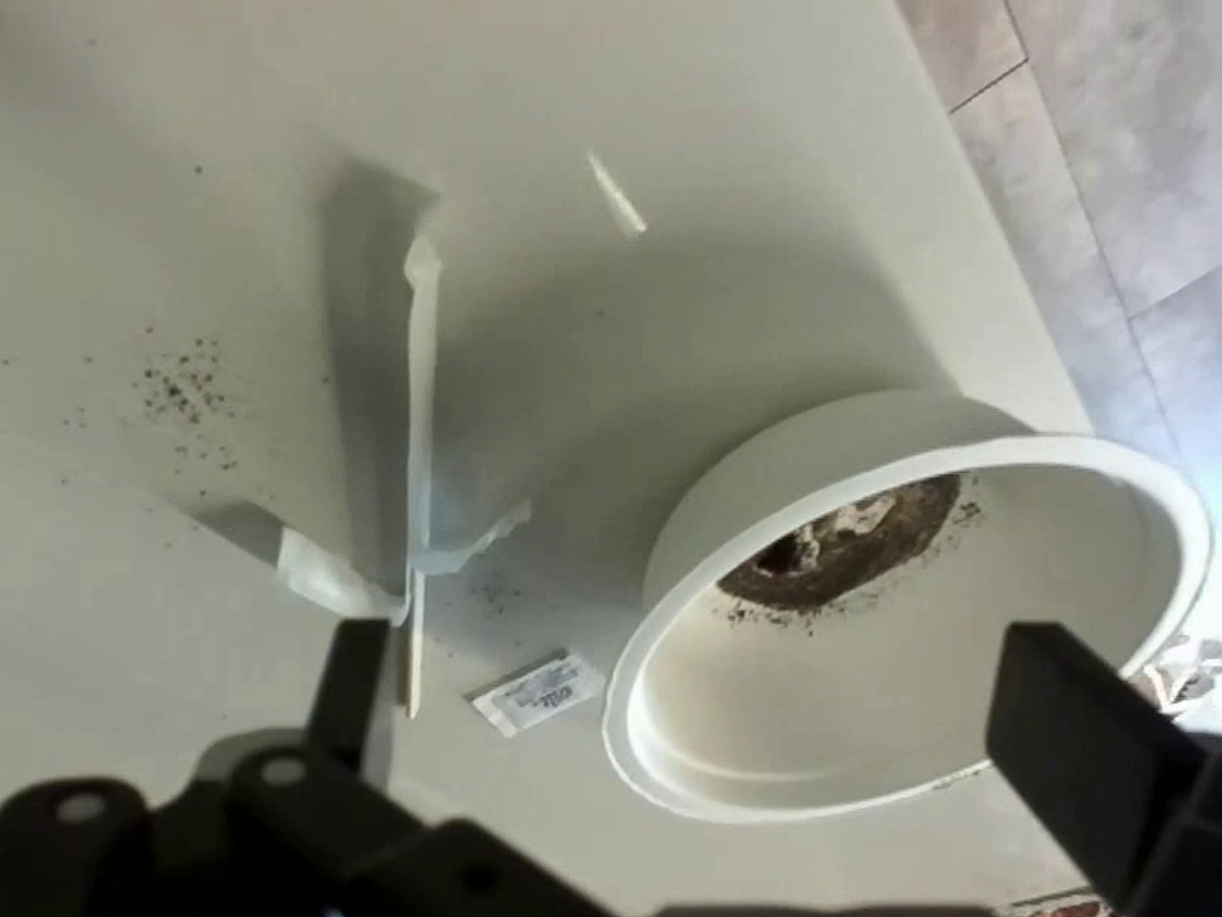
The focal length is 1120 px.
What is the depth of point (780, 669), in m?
0.352
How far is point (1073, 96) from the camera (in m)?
1.206
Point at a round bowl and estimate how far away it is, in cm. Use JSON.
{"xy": [794, 714], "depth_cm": 34.7}
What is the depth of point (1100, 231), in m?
1.344
